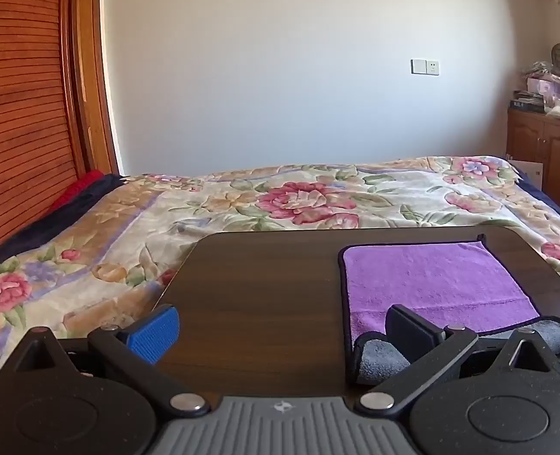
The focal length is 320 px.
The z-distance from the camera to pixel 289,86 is 163.7 cm.
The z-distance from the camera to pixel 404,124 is 164.7 cm.
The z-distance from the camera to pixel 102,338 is 8.4 cm.
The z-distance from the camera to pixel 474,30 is 135.5 cm.
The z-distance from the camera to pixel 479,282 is 41.0 cm.
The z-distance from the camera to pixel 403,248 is 52.9 cm.
